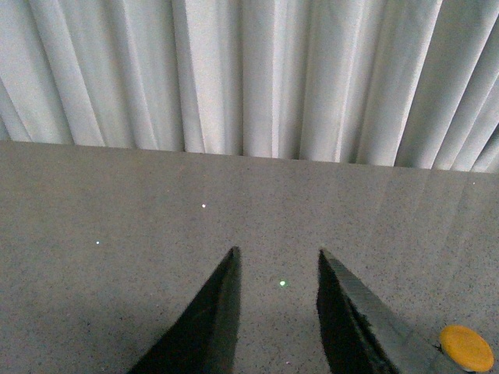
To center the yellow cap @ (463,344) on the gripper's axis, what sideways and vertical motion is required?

0.170 m right, 0.170 m down

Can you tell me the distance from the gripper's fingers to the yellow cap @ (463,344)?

0.254 m

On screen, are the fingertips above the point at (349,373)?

yes

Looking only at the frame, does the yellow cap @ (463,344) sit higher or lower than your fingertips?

lower

